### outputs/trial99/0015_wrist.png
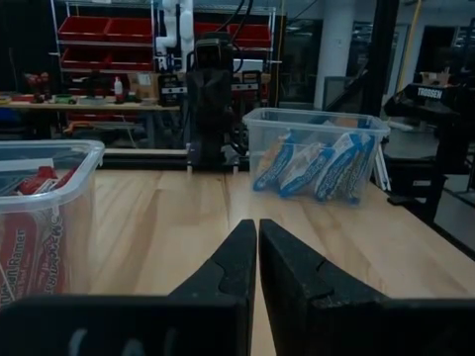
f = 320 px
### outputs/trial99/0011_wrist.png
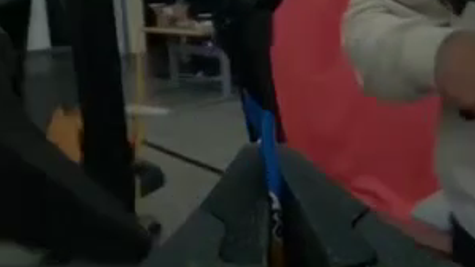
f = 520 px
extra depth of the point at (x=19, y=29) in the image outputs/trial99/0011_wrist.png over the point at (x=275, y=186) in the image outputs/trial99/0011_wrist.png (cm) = 8.8
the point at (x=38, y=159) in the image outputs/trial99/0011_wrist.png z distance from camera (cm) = 15.1
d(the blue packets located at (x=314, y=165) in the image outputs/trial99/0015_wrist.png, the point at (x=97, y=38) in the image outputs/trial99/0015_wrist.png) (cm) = 393.3
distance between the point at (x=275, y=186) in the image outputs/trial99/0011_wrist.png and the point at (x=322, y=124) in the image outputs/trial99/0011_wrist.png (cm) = 304.2
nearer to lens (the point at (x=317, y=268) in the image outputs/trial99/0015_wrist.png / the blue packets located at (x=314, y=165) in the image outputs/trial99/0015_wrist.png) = point at (x=317, y=268) in the image outputs/trial99/0015_wrist.png
